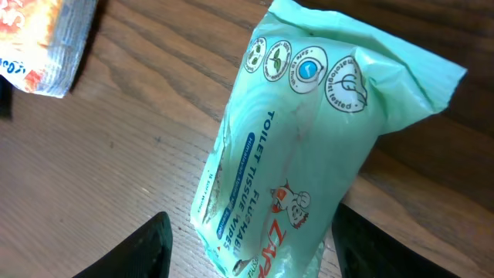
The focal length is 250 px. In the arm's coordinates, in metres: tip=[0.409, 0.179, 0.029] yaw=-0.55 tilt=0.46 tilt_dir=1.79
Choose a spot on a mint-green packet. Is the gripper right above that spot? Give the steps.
Mint-green packet: at (338, 84)
Spot straight below the gripper: (244, 229)
Gap right in the image ≈ 0.031 m
Gap up in the image ≈ 0.052 m
Image right, in the arm's axes = (cos(yaw), sin(yaw)) = (cos(-0.55), sin(-0.55)) = (0.853, -0.523)
Image up, in the arm's axes = (-sin(yaw), cos(yaw)) = (0.523, 0.853)
Move = gap right * image right + gap up * image up = 0.031 * (0.853, -0.523) + 0.052 * (0.523, 0.853) = (0.054, 0.028) m
Target = tip + move = (0.409, 0.179) + (0.054, 0.028) = (0.463, 0.207) m
Length of the move = sqrt(0.054^2 + 0.028^2) = 0.061 m
Lined up (within 0.02 m)? 0.061 >= 0.02, so no
